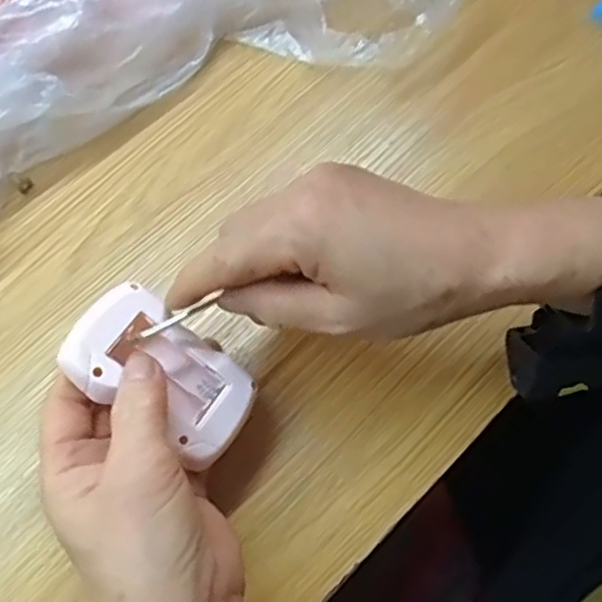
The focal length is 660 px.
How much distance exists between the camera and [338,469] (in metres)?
0.332

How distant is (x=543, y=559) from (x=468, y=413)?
18.9cm

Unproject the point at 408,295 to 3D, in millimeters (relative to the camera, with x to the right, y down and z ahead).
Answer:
(41, -2, 252)

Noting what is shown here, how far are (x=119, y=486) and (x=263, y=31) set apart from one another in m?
0.313

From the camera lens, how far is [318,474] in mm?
331

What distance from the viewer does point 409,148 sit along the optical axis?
40.2cm

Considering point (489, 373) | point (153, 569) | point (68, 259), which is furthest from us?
point (68, 259)

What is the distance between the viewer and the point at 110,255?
1.247 ft

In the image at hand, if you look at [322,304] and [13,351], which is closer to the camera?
[322,304]

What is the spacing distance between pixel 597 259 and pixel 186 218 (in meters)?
0.228

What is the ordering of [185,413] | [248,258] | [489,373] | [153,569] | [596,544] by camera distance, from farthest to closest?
1. [596,544]
2. [489,373]
3. [185,413]
4. [248,258]
5. [153,569]

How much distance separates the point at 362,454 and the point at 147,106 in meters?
0.249

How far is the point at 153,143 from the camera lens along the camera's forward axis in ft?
1.327

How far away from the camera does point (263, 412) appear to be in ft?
1.131

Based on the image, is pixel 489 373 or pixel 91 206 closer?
pixel 489 373

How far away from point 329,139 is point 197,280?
172 mm

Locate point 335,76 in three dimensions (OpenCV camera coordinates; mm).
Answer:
(22, -144, 422)

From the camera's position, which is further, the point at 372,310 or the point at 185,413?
the point at 185,413

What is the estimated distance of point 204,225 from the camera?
0.390m

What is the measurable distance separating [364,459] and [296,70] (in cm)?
24.9

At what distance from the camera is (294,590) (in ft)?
1.011

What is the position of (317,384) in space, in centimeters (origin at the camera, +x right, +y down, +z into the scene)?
(0.8, 4.3, 34.6)

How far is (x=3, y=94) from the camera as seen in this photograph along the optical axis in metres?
0.353
